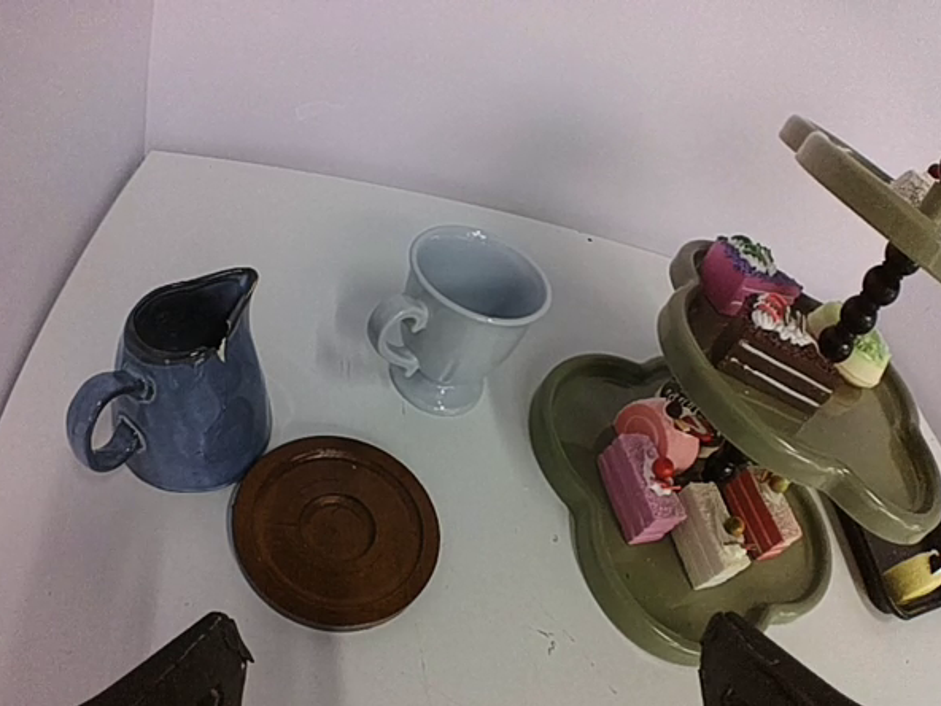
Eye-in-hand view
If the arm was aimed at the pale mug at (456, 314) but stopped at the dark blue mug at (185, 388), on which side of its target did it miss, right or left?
left

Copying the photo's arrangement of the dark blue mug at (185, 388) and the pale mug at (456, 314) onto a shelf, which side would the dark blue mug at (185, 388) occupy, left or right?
left

